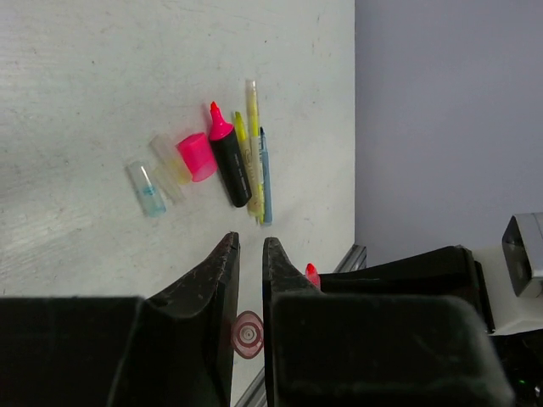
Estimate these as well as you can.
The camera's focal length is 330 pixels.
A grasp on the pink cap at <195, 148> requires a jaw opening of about 2 centimeters.
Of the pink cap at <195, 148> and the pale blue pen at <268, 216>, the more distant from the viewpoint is the pale blue pen.
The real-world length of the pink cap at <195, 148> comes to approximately 3 centimeters.
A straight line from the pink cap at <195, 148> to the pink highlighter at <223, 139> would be 3 centimeters long.
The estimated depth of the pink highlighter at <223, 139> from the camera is 27 centimeters.
